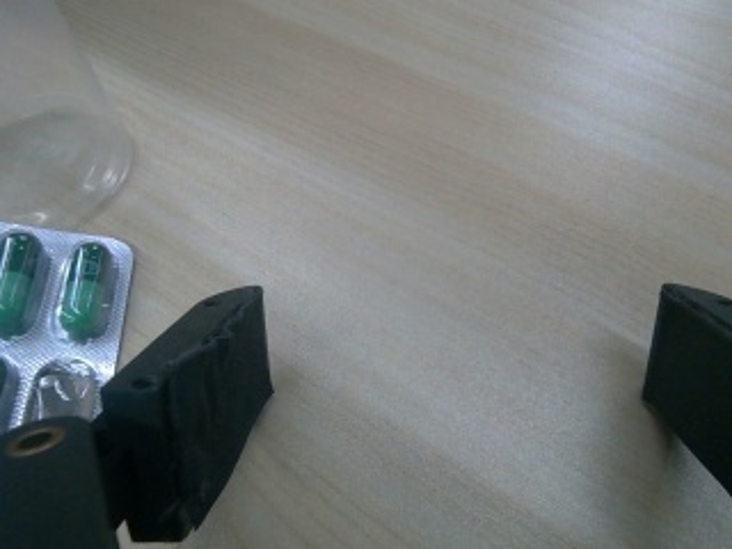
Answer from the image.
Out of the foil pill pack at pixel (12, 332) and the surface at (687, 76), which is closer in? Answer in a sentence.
Of the foil pill pack at pixel (12, 332) and the surface at (687, 76), the shallower in depth is the foil pill pack at pixel (12, 332).
